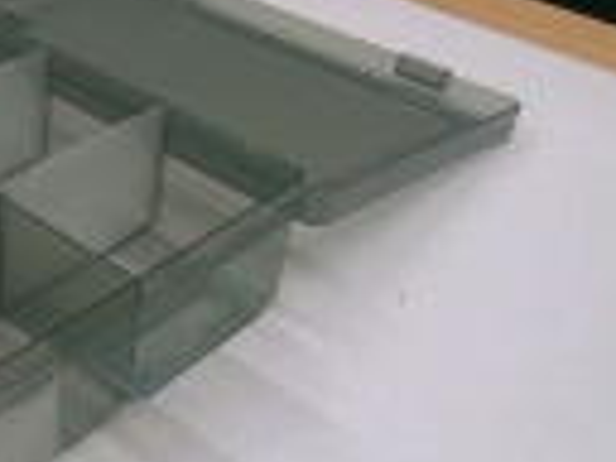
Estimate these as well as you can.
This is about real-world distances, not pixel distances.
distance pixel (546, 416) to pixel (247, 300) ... 3 inches
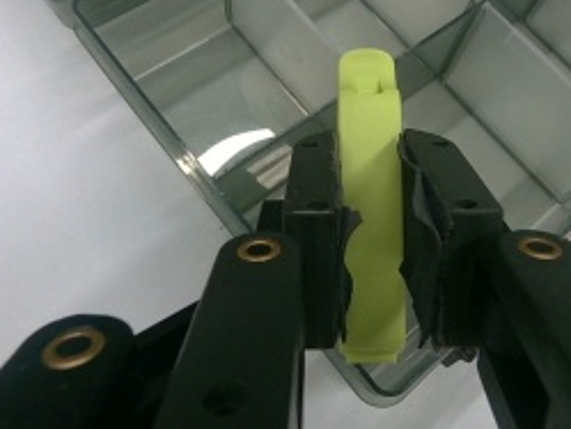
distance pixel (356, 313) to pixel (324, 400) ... 2 inches
